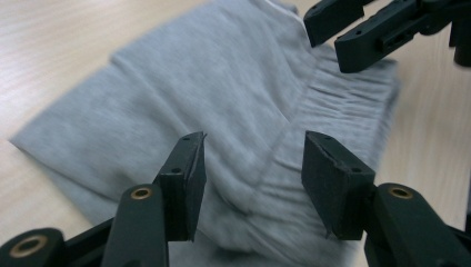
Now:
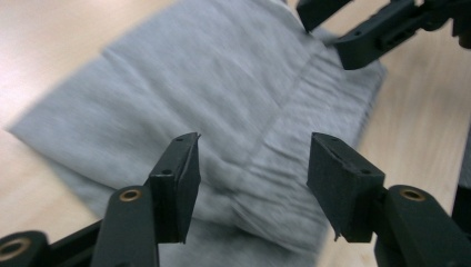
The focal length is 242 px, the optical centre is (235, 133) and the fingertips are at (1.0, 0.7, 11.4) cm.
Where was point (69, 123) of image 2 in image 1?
[76, 131]
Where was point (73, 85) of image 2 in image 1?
[81, 89]
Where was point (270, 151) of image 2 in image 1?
[281, 168]
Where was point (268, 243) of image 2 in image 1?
out of view
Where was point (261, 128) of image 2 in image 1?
[271, 144]
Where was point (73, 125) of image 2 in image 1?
[80, 133]
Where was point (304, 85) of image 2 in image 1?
[313, 93]
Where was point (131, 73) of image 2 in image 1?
[139, 81]
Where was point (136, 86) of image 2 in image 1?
[145, 94]
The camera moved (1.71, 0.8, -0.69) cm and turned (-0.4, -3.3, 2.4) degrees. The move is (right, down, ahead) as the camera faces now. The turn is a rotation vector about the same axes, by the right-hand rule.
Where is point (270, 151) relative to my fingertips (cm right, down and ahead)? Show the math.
Match in image 1: (281, 168)
Lens distortion: small
Corrected for the turn = (281, 168) rotated by (0.4, 3.3, -2.4) degrees = (297, 164)
Disparity in x = 297 - 270 = 27 px
Pixels from centre = 297 - 235 = 62 px
Depth = (focal length * move right - pixels from centre * move ahead) / disparity = (242 * 1.71 - 62 * (-0.69)) / 27 = (413.82 - (-42.78)) / 27 = 456.6 / 27 = 16.9 cm
Right of the camera = (x - centre x) * depth / focal length = (270 - 235) * 16.9 / 242 = 2.4 cm
Down from the camera = (y - centre y) * depth / focal length = (151 - 133) * 16.9 / 242 = 1.3 cm
Offset = (right, down, depth) - fingertips = (2.4, 1.3, 16.9) - (1.0, 0.7, 11.4) = (1.4, 0.6, 5.5) cm
Between the fingers? no
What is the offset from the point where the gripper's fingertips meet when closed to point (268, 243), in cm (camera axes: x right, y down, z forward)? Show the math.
Match in image 1: out of view, so can't triangulate
Depth by eye: about 13.5 cm
Right of the camera = (x - centre x) * depth / focal length = (268 - 235) * 13.5 / 242 = 1.8 cm
Down from the camera = (y - centre y) * depth / focal length = (243 - 133) * 13.5 / 242 = 6.1 cm
Offset = (right, down, depth) - fingertips = (1.8, 6.1, 13.5) - (1.0, 0.7, 11.4) = (0.8, 5.4, 2.1) cm
Between the fingers? no
